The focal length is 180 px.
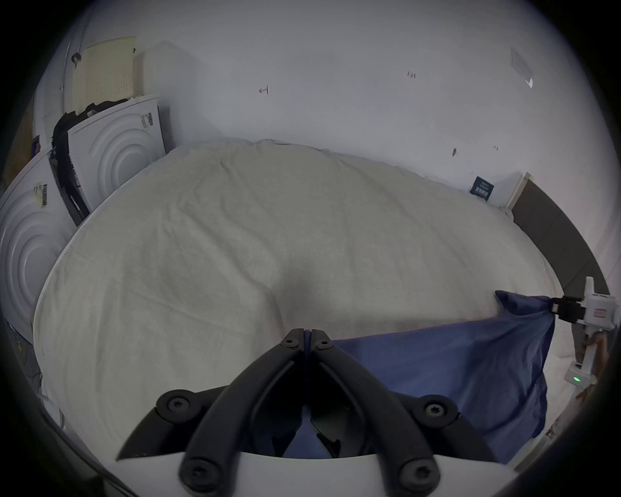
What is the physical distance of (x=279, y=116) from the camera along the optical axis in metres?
0.713

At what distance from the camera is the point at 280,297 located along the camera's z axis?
0.240 meters

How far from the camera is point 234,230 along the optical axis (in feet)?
1.026

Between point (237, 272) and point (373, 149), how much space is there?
2.733ft

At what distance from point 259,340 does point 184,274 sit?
0.510 feet

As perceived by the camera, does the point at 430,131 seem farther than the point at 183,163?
Yes

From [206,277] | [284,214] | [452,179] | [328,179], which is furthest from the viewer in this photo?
[452,179]

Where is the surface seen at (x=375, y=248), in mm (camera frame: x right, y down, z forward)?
(119, -1, 328)

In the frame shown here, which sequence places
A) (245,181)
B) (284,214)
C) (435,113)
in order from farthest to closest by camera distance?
(435,113) > (245,181) > (284,214)

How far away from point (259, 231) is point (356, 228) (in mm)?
189

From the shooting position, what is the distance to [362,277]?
0.917ft

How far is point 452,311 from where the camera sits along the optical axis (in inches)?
9.84

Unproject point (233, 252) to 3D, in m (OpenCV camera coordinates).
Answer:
(-0.124, 0.005, 0.280)

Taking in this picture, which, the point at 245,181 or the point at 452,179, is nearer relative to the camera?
the point at 245,181

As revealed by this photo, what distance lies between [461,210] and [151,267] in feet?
2.998

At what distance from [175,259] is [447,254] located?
1.792ft

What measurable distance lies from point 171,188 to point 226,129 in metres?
0.598

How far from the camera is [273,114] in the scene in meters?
0.708

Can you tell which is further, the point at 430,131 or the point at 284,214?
the point at 430,131

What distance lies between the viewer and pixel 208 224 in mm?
316

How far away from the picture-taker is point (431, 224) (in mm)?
422

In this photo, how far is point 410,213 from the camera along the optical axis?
0.443m

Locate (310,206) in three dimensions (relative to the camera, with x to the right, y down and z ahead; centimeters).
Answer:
(0.0, -9.5, 39.6)
